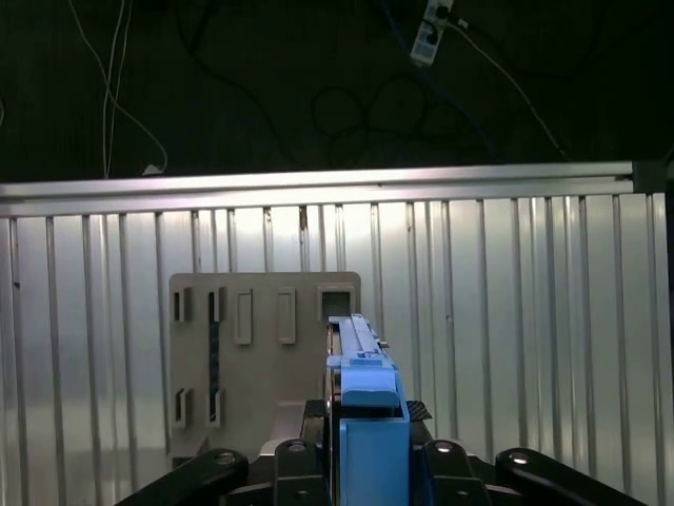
Quick sanity check: the grey fixture plate at (x=264, y=359) more than 100 centimeters out from the camera?
A: Yes
B: No

B

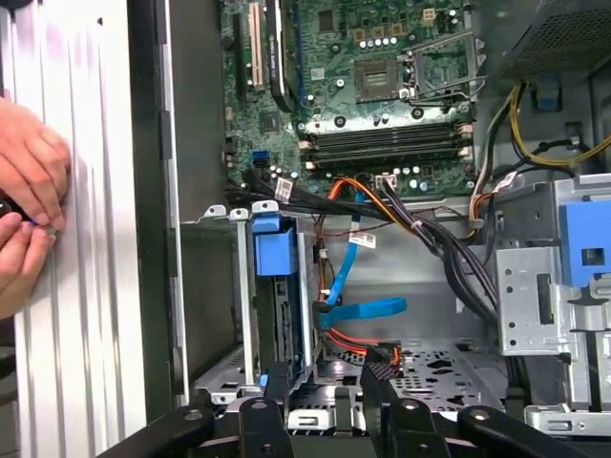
Quick sanity check: point (x=422, y=391) more than 60 centimeters out from the camera?
A: Yes
B: No

B

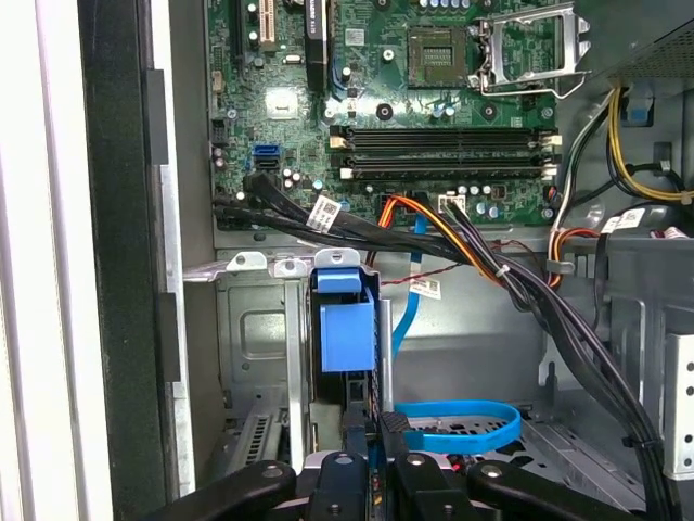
Quick sanity check: point (x=421, y=398) more than 50 centimeters out from the camera?
A: Yes
B: No

B

